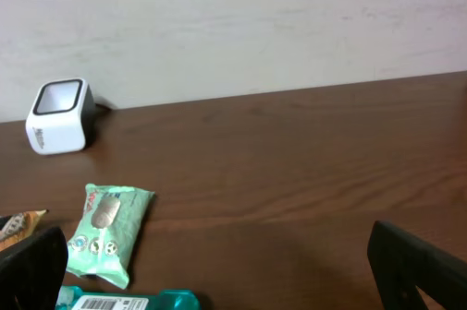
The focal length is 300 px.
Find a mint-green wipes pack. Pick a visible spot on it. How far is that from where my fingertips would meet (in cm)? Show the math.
Where the fingertips would meet: at (211, 252), depth: about 9.5 cm
Mint-green wipes pack: at (100, 244), depth: about 27.6 cm
Forward = object depth - fingertip depth = 27.6 - 9.5 = 18.1 cm
Right of the fingertips: about -10.3 cm
Down from the fingertips: about 6.0 cm
Straight-line distance = sqrt(forward^2 + right^2 + down^2) = sqrt(18.1^2 + (-10.3)^2 + 6.0^2) = 21.7 cm
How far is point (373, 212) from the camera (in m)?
0.315
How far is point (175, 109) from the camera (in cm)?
58.7
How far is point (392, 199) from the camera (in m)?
0.328
